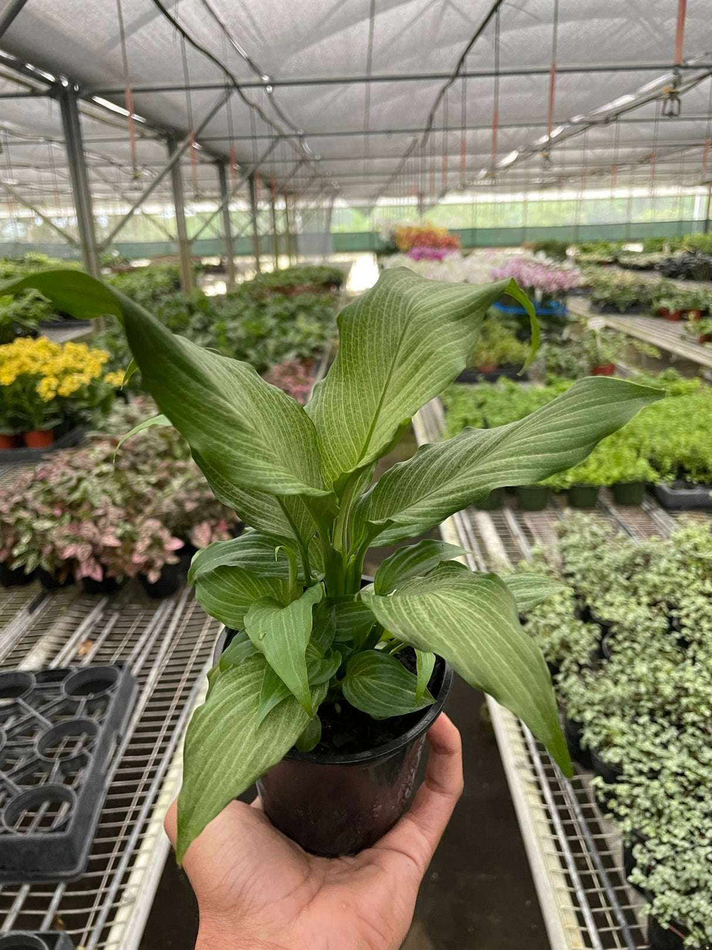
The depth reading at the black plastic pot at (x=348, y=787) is 375 millimetres.
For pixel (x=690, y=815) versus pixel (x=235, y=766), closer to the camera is pixel (x=235, y=766).
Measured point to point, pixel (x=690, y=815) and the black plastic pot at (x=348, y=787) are 224 millimetres apart.
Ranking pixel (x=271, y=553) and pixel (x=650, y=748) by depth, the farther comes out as pixel (x=650, y=748).
